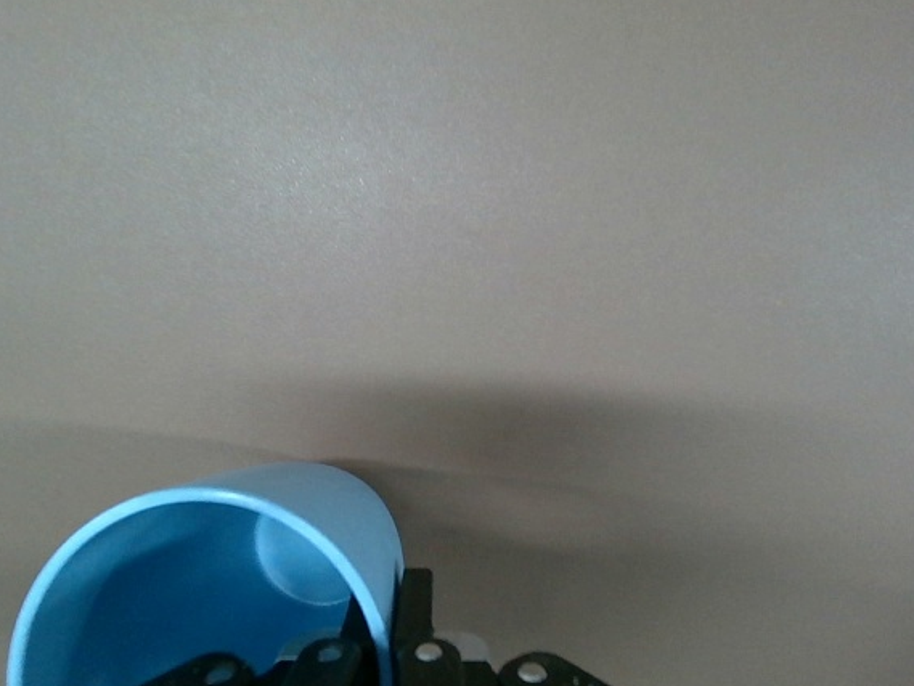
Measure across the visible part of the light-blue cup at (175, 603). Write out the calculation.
Real size ≈ 7.6 cm
Edges: (25, 602), (393, 605)
Apparent size = √((393 - 25)² + (605 - 602)²) = 368 px
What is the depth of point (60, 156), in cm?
20.8
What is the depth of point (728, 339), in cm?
22.0
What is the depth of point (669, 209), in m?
0.21
